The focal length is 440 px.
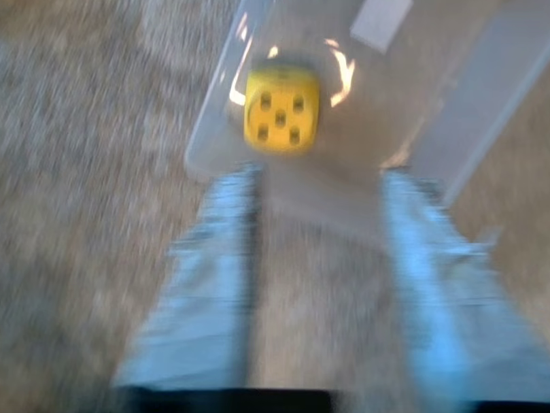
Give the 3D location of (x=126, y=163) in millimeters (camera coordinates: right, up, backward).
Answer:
(-128, 37, -381)

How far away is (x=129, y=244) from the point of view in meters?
0.416

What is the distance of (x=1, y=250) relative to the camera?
424 millimetres

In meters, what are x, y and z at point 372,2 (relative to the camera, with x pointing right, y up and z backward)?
(0.072, 0.150, -0.319)

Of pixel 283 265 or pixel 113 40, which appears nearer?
pixel 113 40

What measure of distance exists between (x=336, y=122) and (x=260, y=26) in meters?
0.095

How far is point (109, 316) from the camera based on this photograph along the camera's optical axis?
45.5 cm

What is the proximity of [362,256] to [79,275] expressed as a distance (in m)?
0.277

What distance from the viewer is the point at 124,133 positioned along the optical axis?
369 millimetres

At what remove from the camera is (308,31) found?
1.080 feet

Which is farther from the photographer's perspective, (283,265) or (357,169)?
(283,265)

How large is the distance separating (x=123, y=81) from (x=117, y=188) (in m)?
0.095

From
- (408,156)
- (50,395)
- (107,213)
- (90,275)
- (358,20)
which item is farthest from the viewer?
(50,395)

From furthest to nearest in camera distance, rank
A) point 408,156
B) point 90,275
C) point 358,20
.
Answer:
point 90,275
point 408,156
point 358,20

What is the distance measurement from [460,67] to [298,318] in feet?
0.913

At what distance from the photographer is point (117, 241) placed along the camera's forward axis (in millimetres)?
415

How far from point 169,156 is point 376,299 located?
0.799 ft

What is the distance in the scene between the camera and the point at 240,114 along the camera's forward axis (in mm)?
358

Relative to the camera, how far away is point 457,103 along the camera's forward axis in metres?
0.339

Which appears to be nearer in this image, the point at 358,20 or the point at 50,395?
the point at 358,20

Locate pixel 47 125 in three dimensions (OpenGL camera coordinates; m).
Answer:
(-0.189, 0.067, -0.368)

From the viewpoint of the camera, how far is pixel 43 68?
0.348 metres

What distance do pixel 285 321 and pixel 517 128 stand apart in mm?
281
